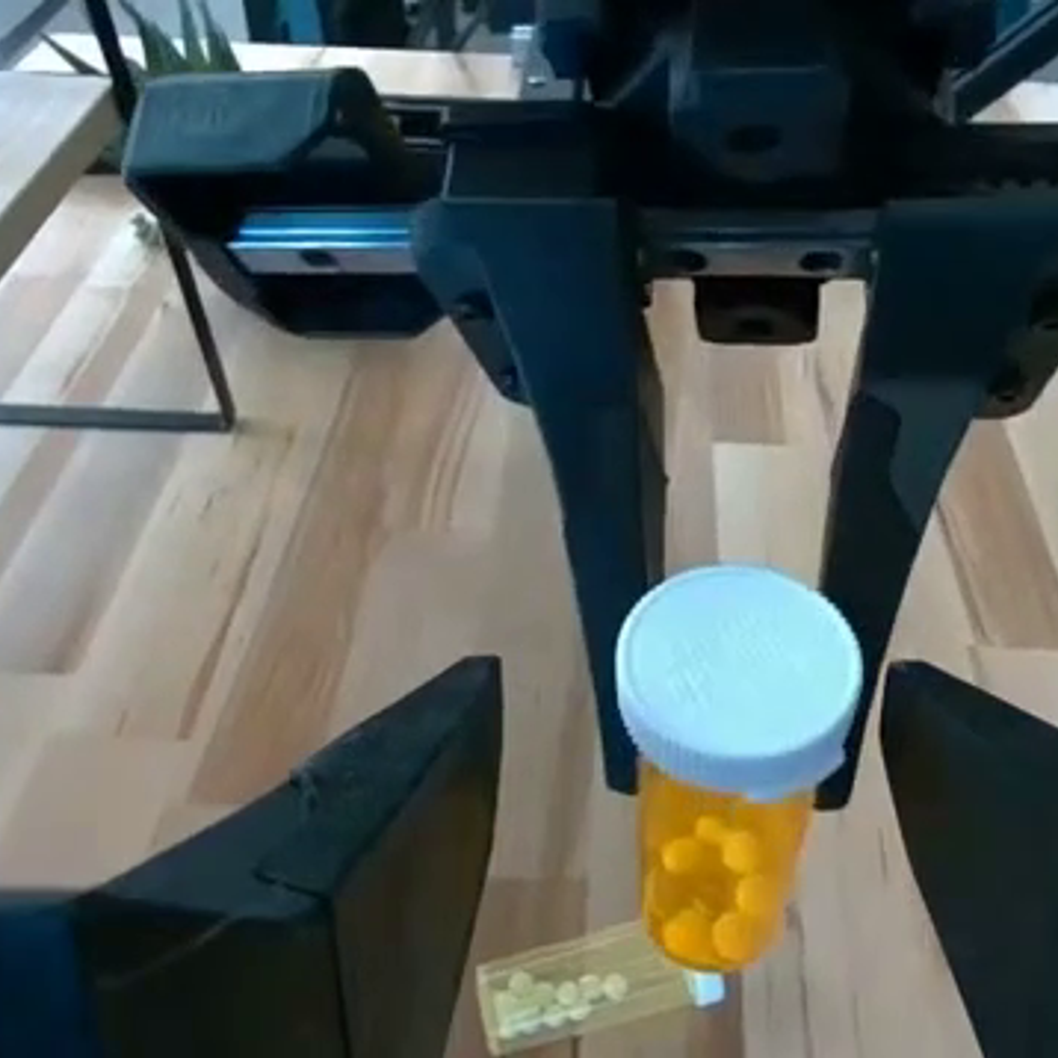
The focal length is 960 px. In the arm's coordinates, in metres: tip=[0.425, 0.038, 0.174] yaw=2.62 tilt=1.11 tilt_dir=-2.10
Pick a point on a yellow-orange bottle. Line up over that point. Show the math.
Yellow-orange bottle: pixel (740, 651)
Going straight down, the gripper lands at: (712, 707)
Offset right in the image ≈ 0.002 m
Offset up in the image ≈ -0.001 m
Image right, in the arm's axes = (cos(yaw), sin(yaw)) = (cos(2.62), sin(2.62)) = (-0.867, 0.498)
Image up, in the arm's axes = (-sin(yaw), cos(yaw)) = (-0.498, -0.867)
Move = offset right × image right + offset up × image up = 0.002 × (-0.867, 0.498) + (-0.001) × (-0.498, -0.867) = (-0.001, 0.002) m
New position = tip + move = (0.425, 0.038) + (-0.001, 0.002) = (0.424, 0.040) m
Distance to move = √((-0.001)² + 0.002²) = 0.002 m
Lined up before moving (within 0.02 m)? 0.002 < 0.02, so yes
